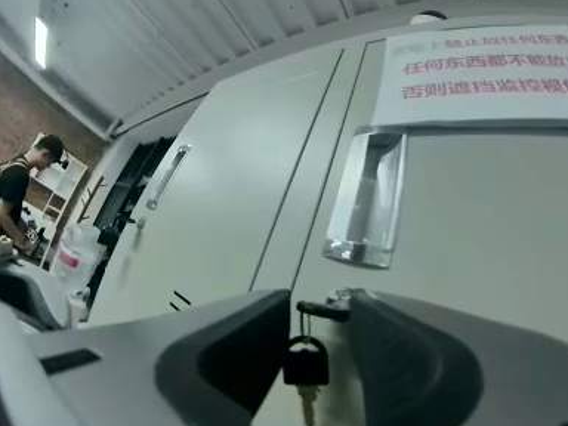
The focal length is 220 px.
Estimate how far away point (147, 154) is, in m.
2.843
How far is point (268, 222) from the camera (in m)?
0.170
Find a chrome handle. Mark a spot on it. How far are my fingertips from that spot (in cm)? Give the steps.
Where the fingertips would meet: at (298, 285), depth ≈ 10.7 cm
Chrome handle: at (363, 222), depth ≈ 13.6 cm
Forward = object depth - fingertip depth = 13.6 - 10.7 = 2.9 cm
Right of the fingertips ≈ 3.8 cm
Down from the fingertips ≈ -2.7 cm
Total distance = √(forward² + right² + down²) = √(2.9² + 3.8² + (-2.7)²) = 5.5 cm
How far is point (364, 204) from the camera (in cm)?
14.2
